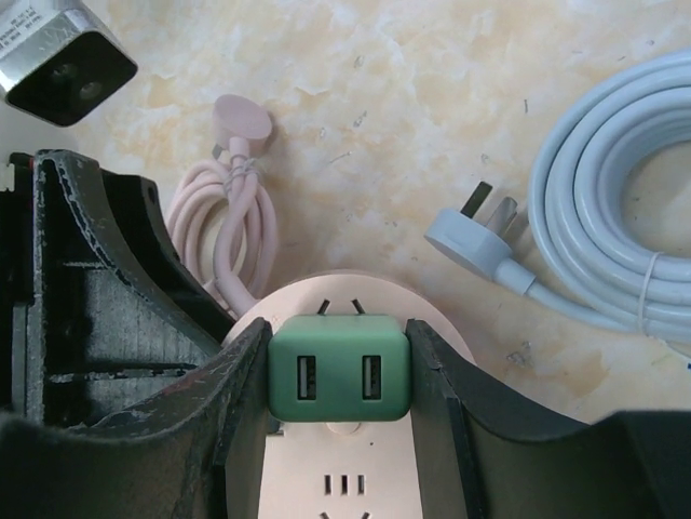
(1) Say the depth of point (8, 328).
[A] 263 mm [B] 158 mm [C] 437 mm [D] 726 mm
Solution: B
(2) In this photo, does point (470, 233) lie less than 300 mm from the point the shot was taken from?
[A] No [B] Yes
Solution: B
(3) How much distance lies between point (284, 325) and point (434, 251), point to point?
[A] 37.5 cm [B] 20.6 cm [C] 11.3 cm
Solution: C
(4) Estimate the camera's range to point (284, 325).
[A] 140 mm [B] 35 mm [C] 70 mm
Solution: A
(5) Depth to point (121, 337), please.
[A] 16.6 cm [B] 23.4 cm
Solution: A
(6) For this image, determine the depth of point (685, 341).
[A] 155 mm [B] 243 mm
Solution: A
